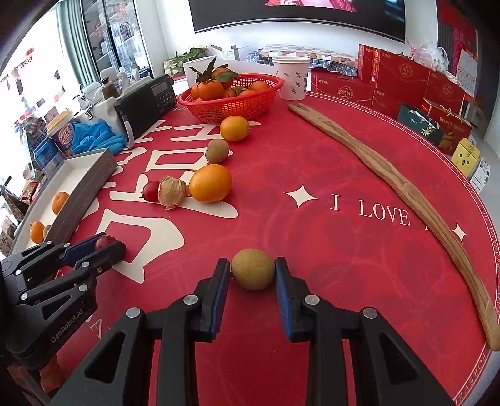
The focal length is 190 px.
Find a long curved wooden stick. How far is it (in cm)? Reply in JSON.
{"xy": [410, 195], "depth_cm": 14.2}
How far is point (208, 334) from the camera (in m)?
0.062
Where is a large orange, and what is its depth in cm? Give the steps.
Pixel: (211, 182)
Opposite edges: (210, 164), (210, 202)
Apparent size = 202 − 164 = 38 px
Real size ≈ 3.3 cm
Depth = focal length × real size ÷ apparent size = 190 × 3.3 ÷ 38 = 16.5 cm
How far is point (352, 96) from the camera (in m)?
0.968
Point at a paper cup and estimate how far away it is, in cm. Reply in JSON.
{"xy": [292, 69], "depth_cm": 25.9}
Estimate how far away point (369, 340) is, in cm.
4.8
